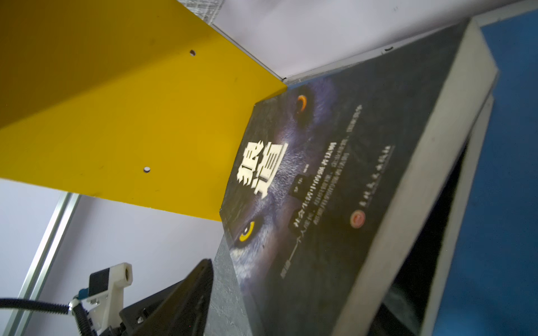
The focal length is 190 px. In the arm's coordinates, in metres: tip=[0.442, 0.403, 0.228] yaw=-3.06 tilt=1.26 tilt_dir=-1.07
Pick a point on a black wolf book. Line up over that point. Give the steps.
Black wolf book: pixel (320, 174)
Where the gripper would land: (270, 269)
Error right in the image ≈ 0.036 m
Error up in the image ≈ 0.036 m
Image right, in the arm's axes = (cos(yaw), sin(yaw)) = (cos(-3.06), sin(-3.06)) = (-0.997, -0.082)
Image up, in the arm's axes = (-sin(yaw), cos(yaw)) = (0.082, -0.997)
Move = error right × image right + error up × image up = 0.036 × (-0.997, -0.082) + 0.036 × (0.082, -0.997) = (-0.033, -0.039) m
Goal = tip + move = (0.442, 0.403) + (-0.033, -0.039) = (0.409, 0.364) m
Length of the move = √((-0.033)² + (-0.039)²) = 0.051 m
Lined up before the move (within 0.02 m)? 0.051 ≥ 0.02, so no
